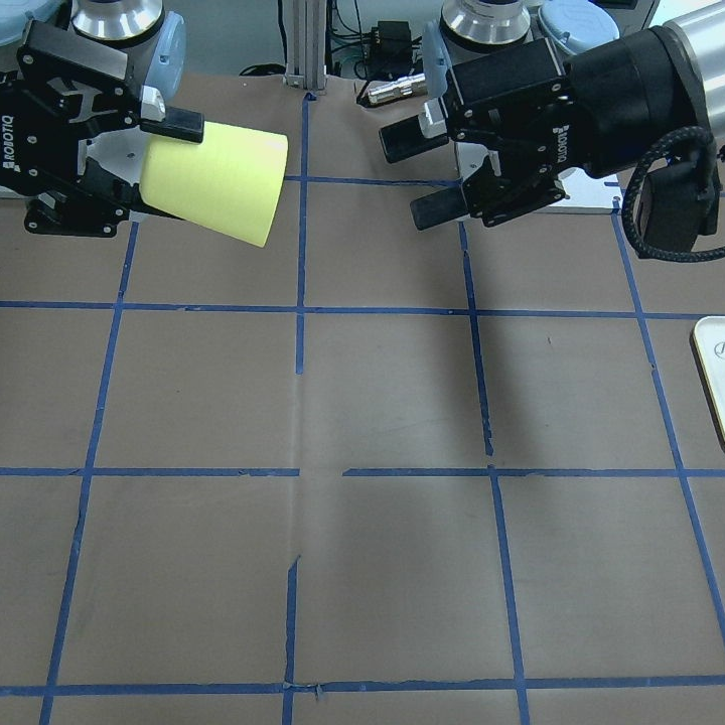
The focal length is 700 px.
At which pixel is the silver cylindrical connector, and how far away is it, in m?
(382, 94), 1.166 m
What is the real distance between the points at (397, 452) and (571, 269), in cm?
40.0
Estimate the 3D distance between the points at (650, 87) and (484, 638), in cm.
58.9
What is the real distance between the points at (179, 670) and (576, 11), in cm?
95.3
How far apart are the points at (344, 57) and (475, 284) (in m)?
1.560
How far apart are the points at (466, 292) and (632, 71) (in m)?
0.607
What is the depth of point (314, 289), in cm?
98.8
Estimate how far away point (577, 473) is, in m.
0.868
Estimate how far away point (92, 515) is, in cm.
81.4
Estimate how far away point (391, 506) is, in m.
0.836
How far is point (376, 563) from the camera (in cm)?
80.2
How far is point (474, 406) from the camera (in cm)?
91.1
